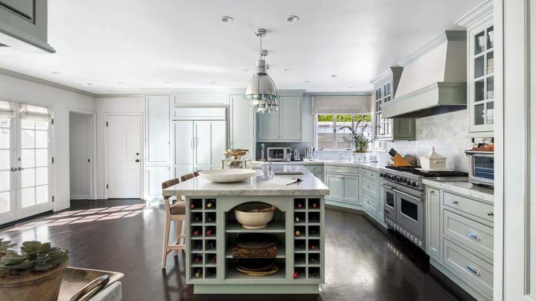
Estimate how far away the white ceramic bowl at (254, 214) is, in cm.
219.9
